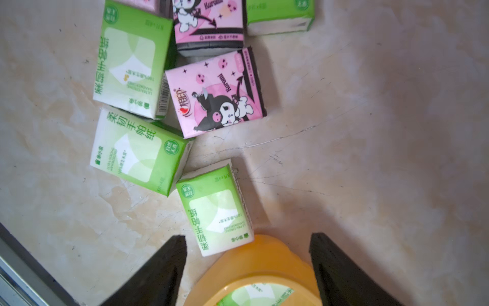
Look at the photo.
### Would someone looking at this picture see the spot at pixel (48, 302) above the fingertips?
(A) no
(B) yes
A

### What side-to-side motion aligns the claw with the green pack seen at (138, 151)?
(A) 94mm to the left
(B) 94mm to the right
A

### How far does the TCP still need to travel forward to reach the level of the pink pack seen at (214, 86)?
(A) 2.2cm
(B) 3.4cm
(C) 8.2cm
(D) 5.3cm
C

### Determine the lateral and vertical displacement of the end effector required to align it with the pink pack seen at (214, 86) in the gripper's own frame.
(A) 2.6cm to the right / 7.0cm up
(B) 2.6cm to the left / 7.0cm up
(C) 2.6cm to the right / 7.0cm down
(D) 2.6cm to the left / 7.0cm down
B

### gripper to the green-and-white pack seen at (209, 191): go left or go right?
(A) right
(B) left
B

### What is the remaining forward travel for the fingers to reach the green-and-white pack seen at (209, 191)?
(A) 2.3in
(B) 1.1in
A

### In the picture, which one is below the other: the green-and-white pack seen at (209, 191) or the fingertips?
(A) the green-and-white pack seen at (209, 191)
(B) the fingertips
B

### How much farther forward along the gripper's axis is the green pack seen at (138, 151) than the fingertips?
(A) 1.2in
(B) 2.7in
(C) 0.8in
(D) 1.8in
B

